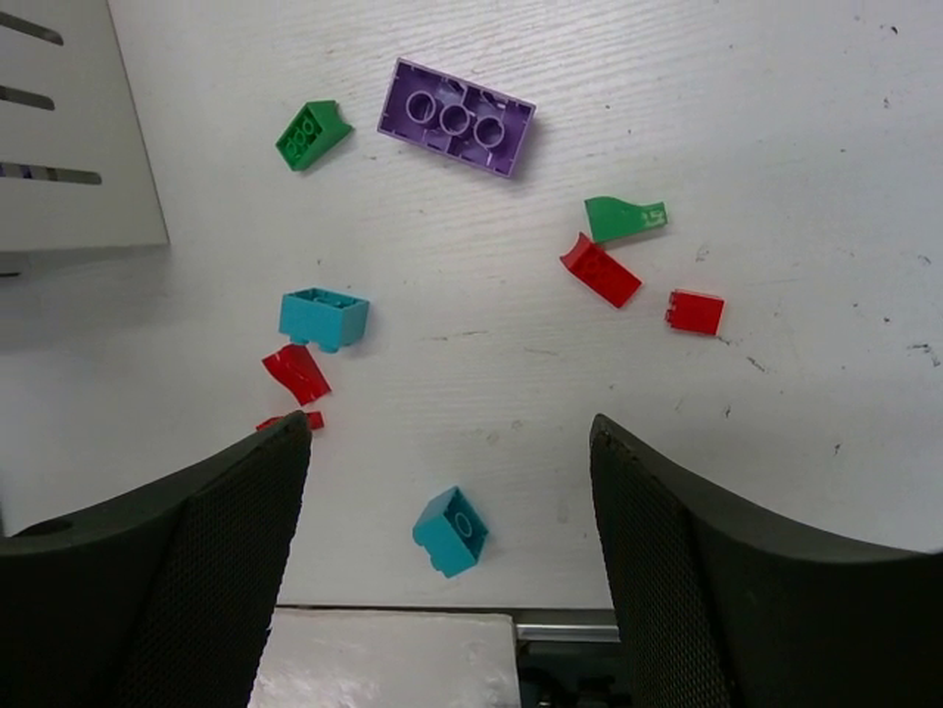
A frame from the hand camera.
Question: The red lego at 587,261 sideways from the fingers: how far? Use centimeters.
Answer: 5.6 cm to the right

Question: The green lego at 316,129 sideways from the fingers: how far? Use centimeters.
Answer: 6.7 cm to the left

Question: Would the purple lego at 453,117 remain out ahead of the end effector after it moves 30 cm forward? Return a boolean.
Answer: false

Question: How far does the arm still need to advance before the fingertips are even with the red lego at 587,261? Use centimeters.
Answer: 11.3 cm

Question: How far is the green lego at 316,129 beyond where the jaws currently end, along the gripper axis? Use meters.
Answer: 0.171 m

